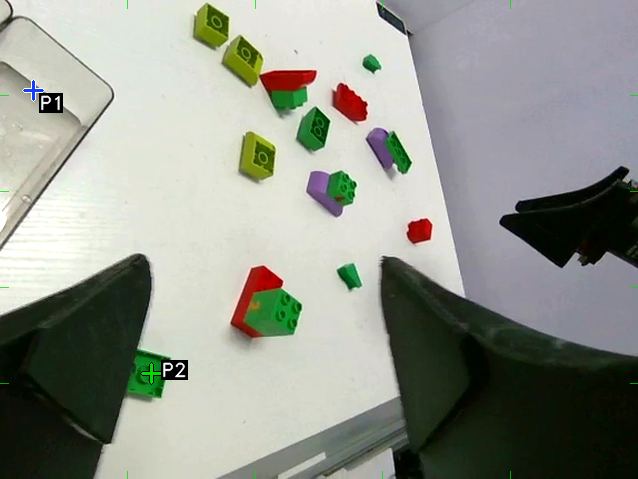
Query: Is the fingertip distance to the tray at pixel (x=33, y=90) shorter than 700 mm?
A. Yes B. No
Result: A
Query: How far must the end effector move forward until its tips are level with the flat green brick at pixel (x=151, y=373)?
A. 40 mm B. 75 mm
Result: A
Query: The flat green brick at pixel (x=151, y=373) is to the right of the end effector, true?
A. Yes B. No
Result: B
